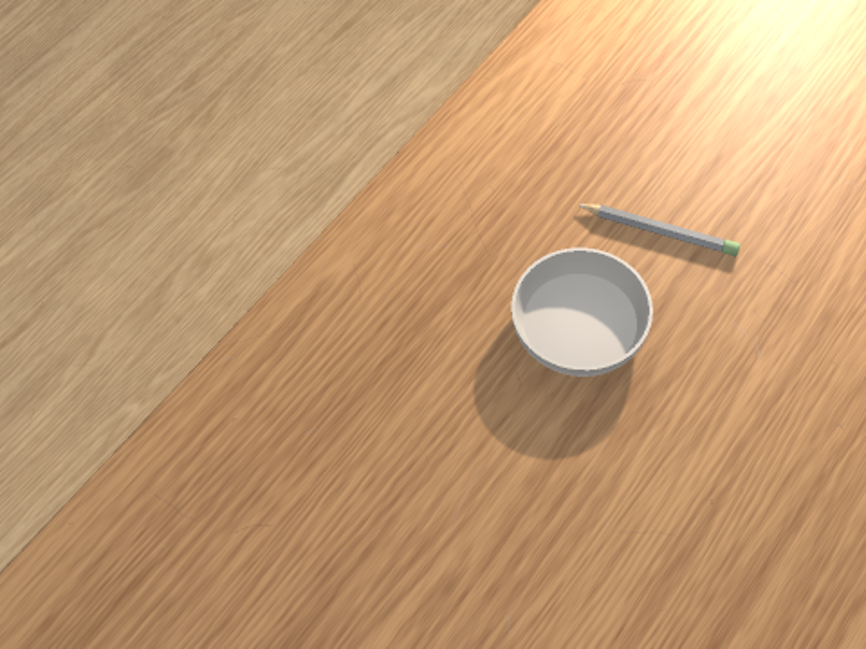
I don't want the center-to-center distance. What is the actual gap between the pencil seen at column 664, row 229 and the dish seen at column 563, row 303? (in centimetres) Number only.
3.6

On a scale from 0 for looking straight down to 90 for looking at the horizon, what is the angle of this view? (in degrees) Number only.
29

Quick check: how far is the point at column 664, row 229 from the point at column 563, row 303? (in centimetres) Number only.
7.8

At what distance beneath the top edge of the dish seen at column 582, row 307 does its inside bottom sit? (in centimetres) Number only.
1.7

